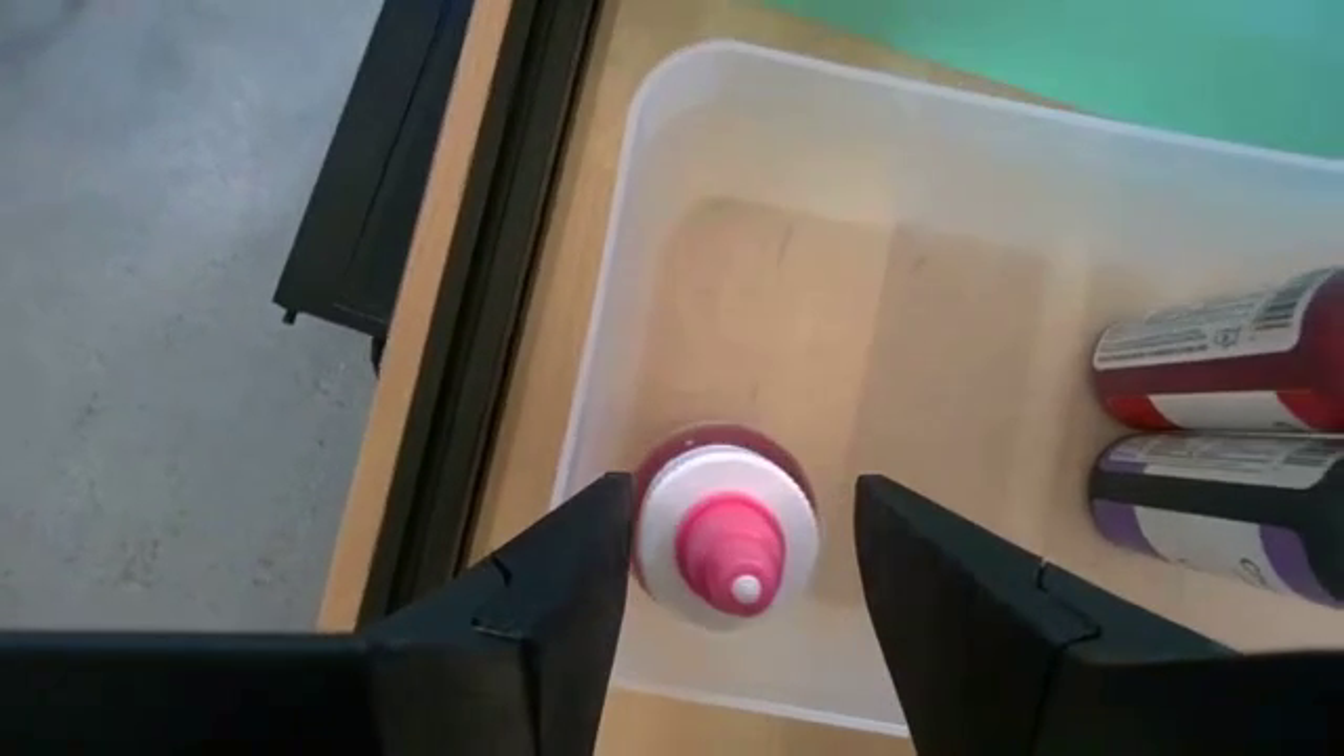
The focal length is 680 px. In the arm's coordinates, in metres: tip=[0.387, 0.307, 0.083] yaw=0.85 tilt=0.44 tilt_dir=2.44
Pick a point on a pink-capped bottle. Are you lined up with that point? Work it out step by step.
Pink-capped bottle: pixel (725, 530)
Where the gripper would land: (741, 503)
Error right in the picture: about -0.004 m
Error up in the picture: about -0.002 m
Picture right, in the arm's axes = (cos(yaw), sin(yaw)) = (cos(0.85), sin(0.85)) = (0.660, 0.751)
Picture up, in the arm's axes = (-sin(yaw), cos(yaw)) = (-0.751, 0.660)
Move = error right * picture right + error up * picture up = -0.004 * (0.660, 0.751) + (-0.002) * (-0.751, 0.660) = (-0.001, -0.004) m
Target = tip + move = (0.387, 0.307) + (-0.001, -0.004) = (0.386, 0.303) m
Distance to move = sqrt((-0.001)^2 + (-0.004)^2) = 0.004 m
Lined up (within 0.02 m)? 0.004 < 0.02, so yes
